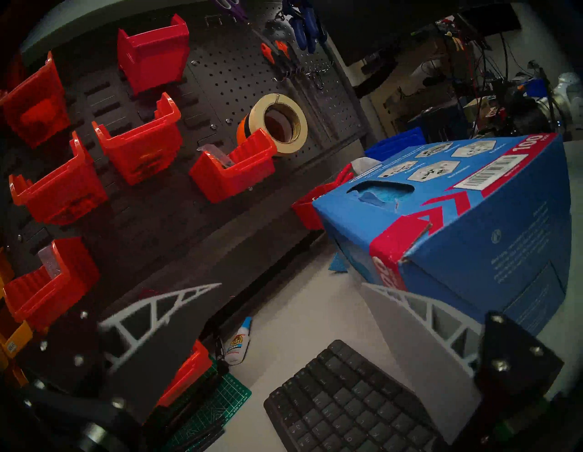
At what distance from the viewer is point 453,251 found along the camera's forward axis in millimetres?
119

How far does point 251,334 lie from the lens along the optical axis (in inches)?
16.74

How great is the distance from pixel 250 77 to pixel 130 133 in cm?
37.6

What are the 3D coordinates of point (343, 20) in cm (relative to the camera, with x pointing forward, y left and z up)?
(44.3, -12.6, 48.8)

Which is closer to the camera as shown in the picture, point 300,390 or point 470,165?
point 470,165

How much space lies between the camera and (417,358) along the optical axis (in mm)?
68

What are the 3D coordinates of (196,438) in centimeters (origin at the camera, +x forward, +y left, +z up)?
(24.6, 13.0, -29.2)

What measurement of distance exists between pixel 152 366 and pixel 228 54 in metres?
0.62

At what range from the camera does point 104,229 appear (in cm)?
33.6

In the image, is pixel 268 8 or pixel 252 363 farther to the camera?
pixel 268 8

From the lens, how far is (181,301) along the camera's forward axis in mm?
83

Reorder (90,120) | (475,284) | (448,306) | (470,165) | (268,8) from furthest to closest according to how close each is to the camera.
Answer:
(268,8)
(90,120)
(470,165)
(475,284)
(448,306)

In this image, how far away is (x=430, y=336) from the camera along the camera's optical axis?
61 millimetres

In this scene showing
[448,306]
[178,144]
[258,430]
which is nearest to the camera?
[448,306]

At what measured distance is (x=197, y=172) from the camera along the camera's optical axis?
372 millimetres

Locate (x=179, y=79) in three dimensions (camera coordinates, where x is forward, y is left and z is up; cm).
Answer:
(39.7, 22.3, 29.6)

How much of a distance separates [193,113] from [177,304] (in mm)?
465

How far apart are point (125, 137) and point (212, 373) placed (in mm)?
384

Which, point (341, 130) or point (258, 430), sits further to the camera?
point (341, 130)

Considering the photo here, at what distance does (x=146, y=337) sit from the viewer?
6.3cm

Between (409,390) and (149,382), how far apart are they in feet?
0.76

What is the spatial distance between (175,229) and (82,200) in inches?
6.87

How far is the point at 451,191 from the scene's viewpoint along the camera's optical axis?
0.14 metres
